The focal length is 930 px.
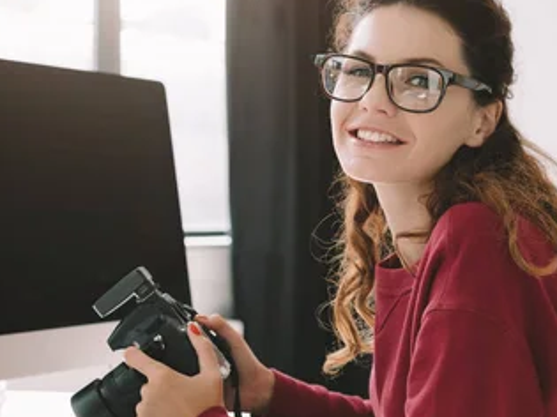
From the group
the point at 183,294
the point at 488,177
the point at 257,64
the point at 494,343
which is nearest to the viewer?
the point at 494,343

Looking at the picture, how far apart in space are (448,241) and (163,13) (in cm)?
206

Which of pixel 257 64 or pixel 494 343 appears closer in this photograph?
pixel 494 343

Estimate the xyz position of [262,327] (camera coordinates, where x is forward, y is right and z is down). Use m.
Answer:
(2.65, -0.05, 0.34)

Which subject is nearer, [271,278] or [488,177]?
[488,177]

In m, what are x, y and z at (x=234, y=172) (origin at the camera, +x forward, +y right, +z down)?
(2.64, -0.13, -0.10)

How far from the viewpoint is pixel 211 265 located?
8.82ft

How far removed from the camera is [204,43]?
2.97 metres

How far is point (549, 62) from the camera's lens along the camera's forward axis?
227 centimetres

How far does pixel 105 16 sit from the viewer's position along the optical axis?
2.57 m

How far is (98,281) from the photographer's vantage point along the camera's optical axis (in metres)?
1.22

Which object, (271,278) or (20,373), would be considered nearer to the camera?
(20,373)

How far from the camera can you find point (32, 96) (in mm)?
1161

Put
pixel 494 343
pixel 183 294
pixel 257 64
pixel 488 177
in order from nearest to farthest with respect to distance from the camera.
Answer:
pixel 494 343 → pixel 488 177 → pixel 183 294 → pixel 257 64

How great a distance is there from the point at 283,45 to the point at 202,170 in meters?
0.54

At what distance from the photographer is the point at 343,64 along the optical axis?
3.81 feet

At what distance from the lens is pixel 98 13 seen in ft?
8.45

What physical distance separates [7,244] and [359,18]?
53 cm

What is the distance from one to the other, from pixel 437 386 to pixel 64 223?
548mm

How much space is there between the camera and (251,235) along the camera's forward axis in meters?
2.66

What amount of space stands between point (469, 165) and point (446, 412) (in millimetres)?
398

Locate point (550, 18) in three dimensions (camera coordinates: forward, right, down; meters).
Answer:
(2.27, 0.66, -0.46)

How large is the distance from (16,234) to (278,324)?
1.59 metres
